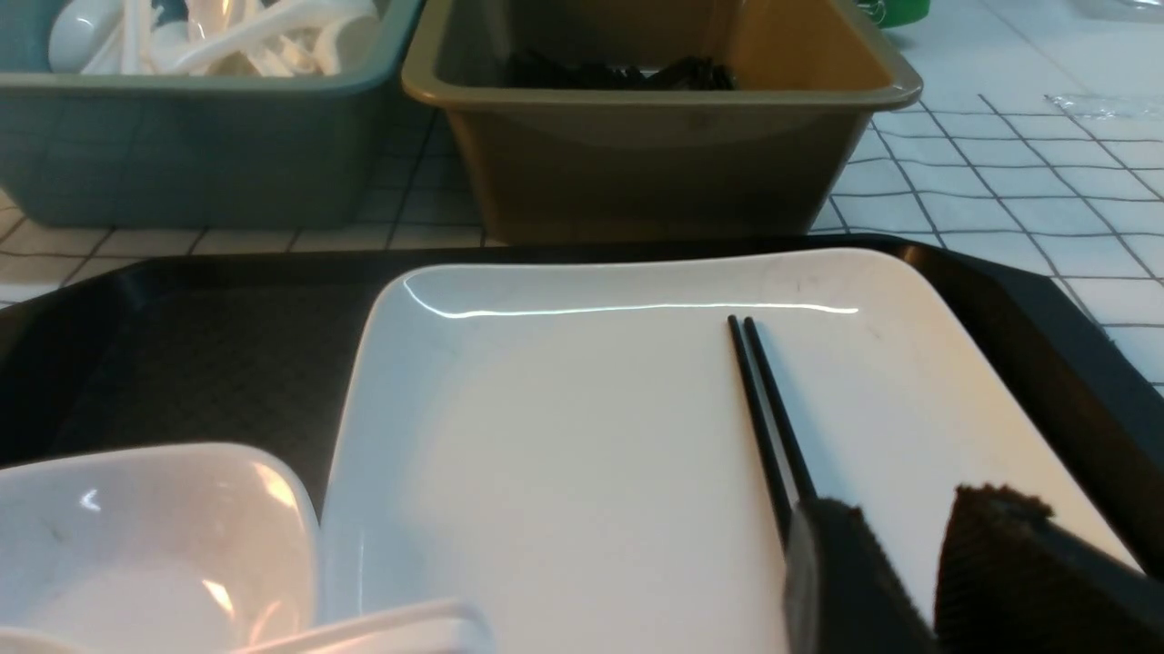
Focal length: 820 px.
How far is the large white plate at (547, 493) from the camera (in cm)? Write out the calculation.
Real span: about 25.9 cm
Edge pixels: (332, 471), (1043, 440)
Span in pixels = sqrt((1043 - 332)^2 + (471 - 440)^2) = 712 px
Distance = focal length * real span / span in pixels = 820 * 25.9 / 712 = 29.8 cm
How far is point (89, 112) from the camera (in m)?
0.369
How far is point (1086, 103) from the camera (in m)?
0.622
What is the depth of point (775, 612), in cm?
26.0
